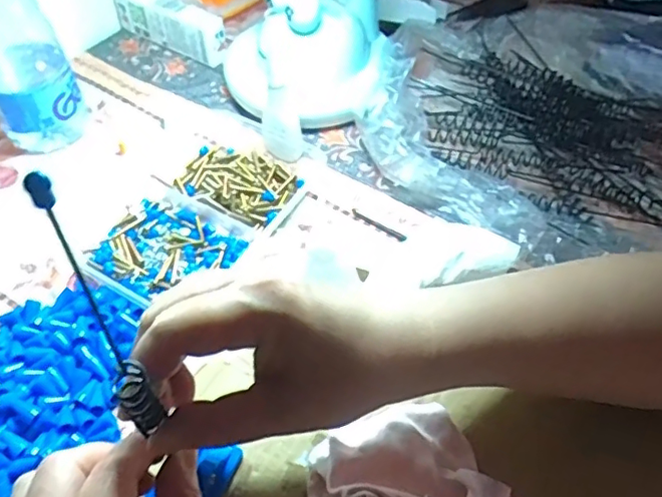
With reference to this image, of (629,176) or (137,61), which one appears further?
(137,61)

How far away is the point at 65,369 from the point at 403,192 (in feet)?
0.829

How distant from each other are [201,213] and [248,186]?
40 mm

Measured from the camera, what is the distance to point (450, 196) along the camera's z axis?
41.8 centimetres

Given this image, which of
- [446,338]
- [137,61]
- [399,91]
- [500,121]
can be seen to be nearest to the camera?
[446,338]

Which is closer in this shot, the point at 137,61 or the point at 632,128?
the point at 632,128

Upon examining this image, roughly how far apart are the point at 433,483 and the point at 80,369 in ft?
0.679

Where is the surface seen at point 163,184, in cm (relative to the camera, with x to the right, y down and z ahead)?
(-12.1, -4.6, 42.3)

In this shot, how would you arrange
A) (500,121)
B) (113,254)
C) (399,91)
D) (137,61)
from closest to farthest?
(113,254)
(399,91)
(500,121)
(137,61)

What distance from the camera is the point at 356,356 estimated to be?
0.227 m

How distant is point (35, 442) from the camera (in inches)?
12.27

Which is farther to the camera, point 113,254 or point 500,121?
point 500,121

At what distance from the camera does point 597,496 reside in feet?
1.012

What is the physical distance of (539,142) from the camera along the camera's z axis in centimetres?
45.5

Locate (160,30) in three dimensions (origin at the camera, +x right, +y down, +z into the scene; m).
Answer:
(-0.161, -0.206, 0.554)

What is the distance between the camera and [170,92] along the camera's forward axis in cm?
51.7

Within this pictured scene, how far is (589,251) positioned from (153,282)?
292 millimetres

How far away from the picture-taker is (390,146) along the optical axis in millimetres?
415

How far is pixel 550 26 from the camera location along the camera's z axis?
529 mm

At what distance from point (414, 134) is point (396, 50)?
0.087 meters

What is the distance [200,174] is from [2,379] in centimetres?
18.6

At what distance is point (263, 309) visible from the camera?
212 mm

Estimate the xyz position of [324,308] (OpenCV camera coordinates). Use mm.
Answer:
(-2, 23, 222)
